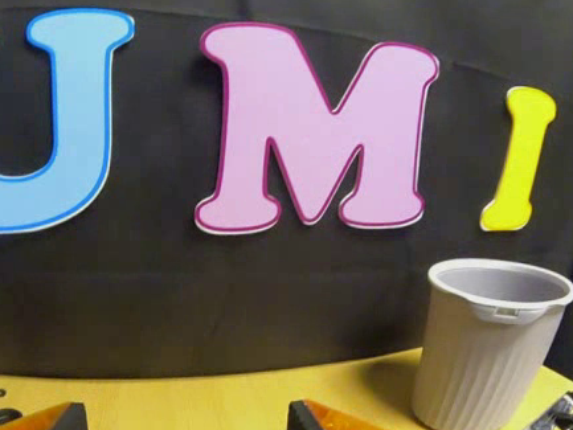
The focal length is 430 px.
**From this vantage point, how far off is point (1, 103)? A rough figure will do.**
~37 centimeters

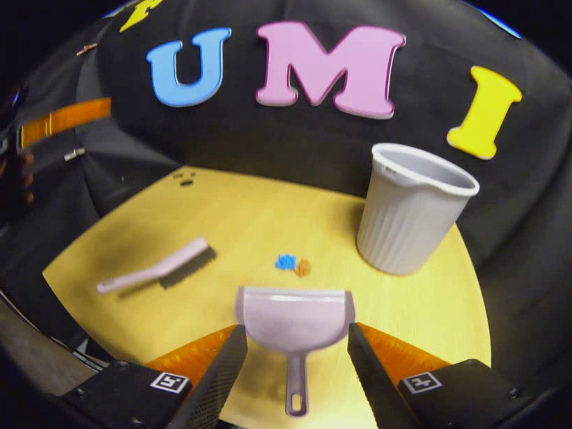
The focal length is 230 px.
**From this vantage point, how far off is point (272, 72)? A rough figure will do.**
~42 centimeters

